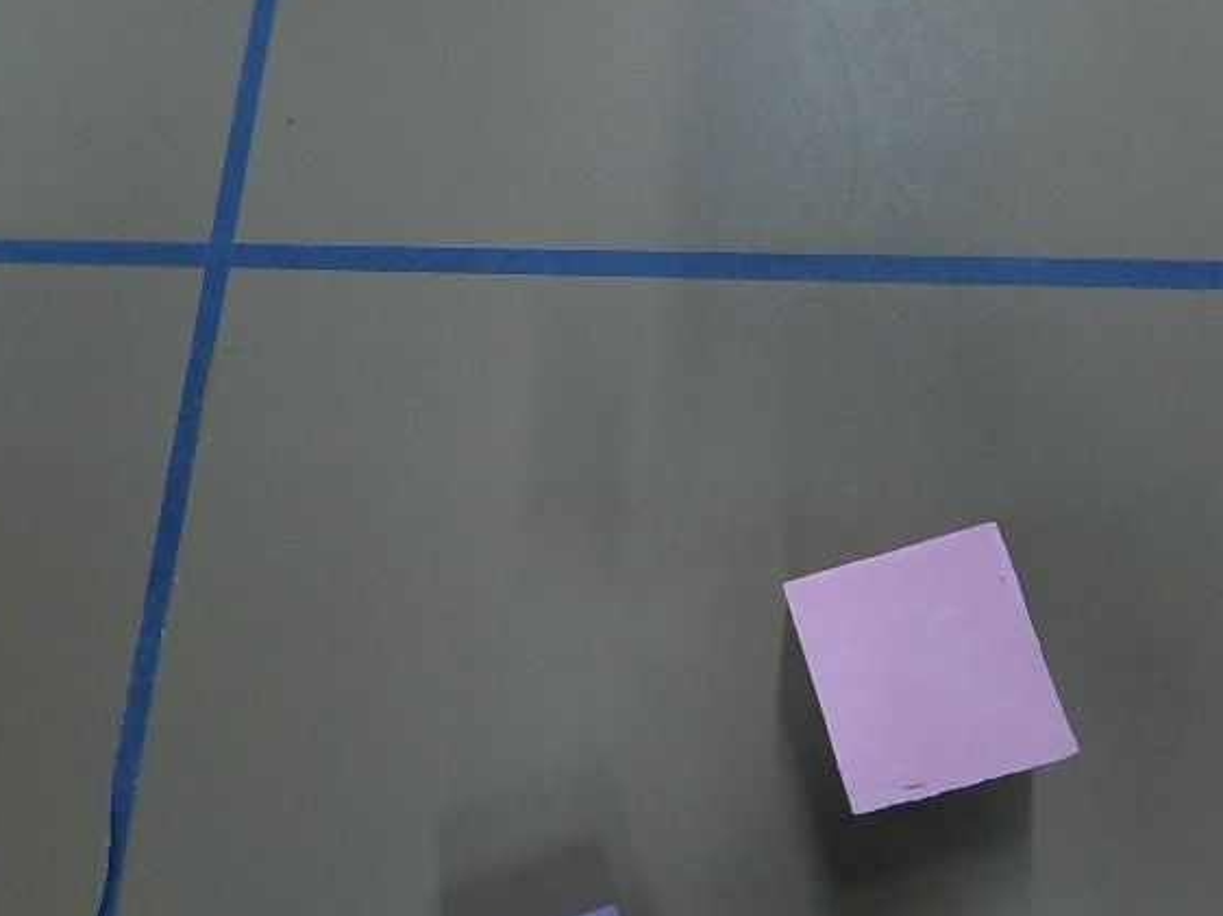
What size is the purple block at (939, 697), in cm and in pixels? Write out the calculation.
Real span ≈ 6.2 cm
Edges: (894, 551), (966, 784)
Apparent span = √((966 - 894)² + (784 - 551)²) = 244 px
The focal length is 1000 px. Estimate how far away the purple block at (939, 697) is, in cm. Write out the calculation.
Depth = focal length × real span / apparent span = 1000 × 6.2 / 244 = 25.4 cm
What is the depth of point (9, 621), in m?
0.373
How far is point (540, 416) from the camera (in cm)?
35.8
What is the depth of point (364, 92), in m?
0.397
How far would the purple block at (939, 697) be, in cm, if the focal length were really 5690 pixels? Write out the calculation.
Depth = focal length × real span / apparent span = 5690 × 6.2 / 244 = 144.6 cm
